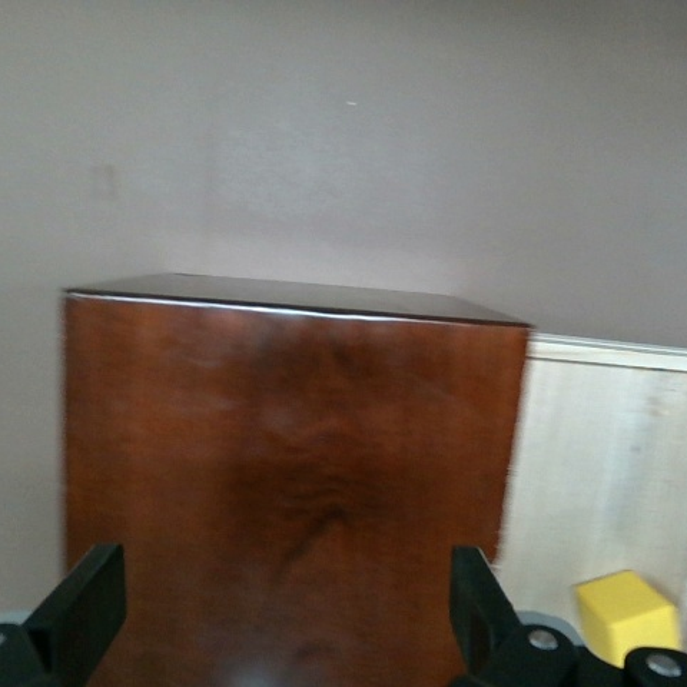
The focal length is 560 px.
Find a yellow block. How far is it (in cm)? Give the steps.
Position in the image: (626, 616)
Edge pixels: (581, 630), (671, 604)
Size in pixels = √((671 - 581)² + (630 - 604)²) = 94 px
True size ≈ 7.0 cm
Depth = focal length · true size / size in pixels = 560 · 7.0 / 94 = 41.7 cm
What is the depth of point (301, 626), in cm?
33.2
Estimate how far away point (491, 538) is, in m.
0.324
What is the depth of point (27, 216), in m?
0.490
